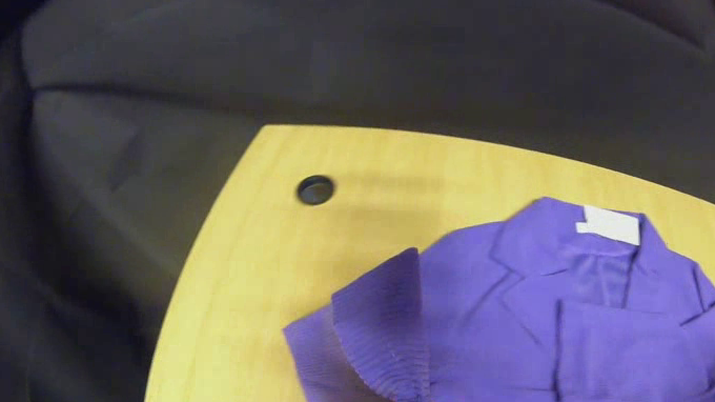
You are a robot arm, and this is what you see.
(1) Say the depth of the point at column 130, row 265.
Solution: 72.2 centimetres
(2) What depth would a depth sensor at the camera report for the light wooden counter near column 225, row 355?
Solution: 32.7 centimetres
(3) Between the point at column 552, row 221 and the purple knit garment near column 583, row 364, what's closest to the camera?
Solution: The purple knit garment near column 583, row 364
(4) So how far is the purple knit garment near column 583, row 364 from the point at column 400, row 49?
Solution: 46.8 centimetres
(5) Is the point at column 631, row 132 less than 90 centimetres away from where the picture was taken? Yes or no?
Solution: Yes
(6) Do you think the point at column 615, row 180 or the point at column 547, row 105 is closer to the camera?
Solution: The point at column 547, row 105
(7) What's the 3D distance the point at column 687, row 257 to the point at column 552, row 221?
Solution: 26.6 centimetres
(8) need distance the light wooden counter near column 225, row 355 to the point at column 631, row 132
Solution: 63.4 centimetres
